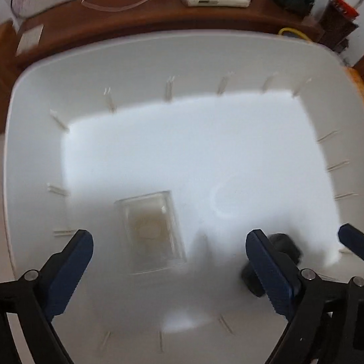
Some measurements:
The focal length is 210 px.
[INFO] depth difference (the surface at <1, 201> farther than the black plug adapter @ <286, 246>): 57.9 centimeters
[INFO] depth difference (the wooden sideboard @ <134, 24> farther than the white bin @ <34, 153>): 49.5 centimeters
[INFO] depth difference (the surface at <229, 78> farther than the surface at <205, 62>): 3.0 centimeters
[INFO] depth difference (the surface at <15, 65> farther than the surface at <234, 108>): 34.2 centimeters
[INFO] spatial distance the white bin @ <34, 153> to the surface at <205, 62>: 16.7 centimeters
